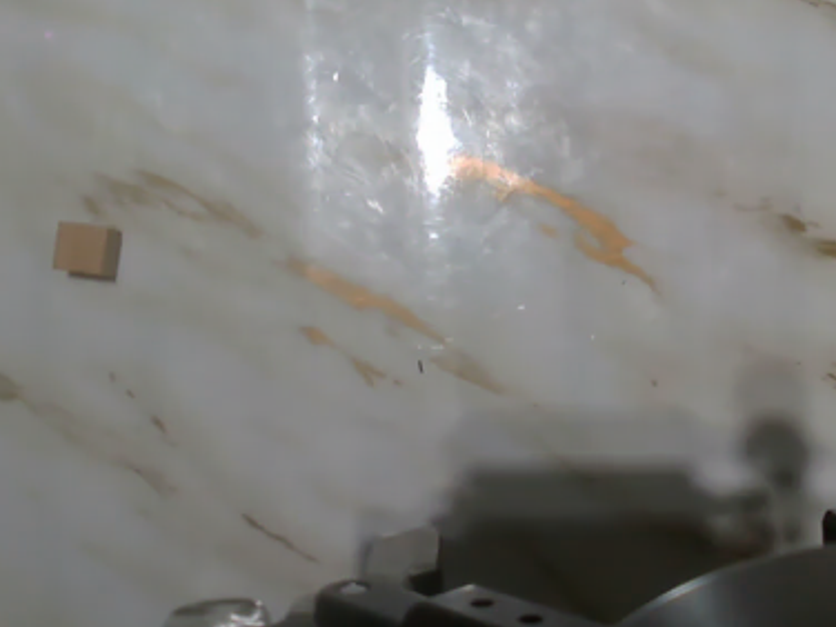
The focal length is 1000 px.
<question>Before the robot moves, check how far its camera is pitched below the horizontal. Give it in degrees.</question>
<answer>87</answer>
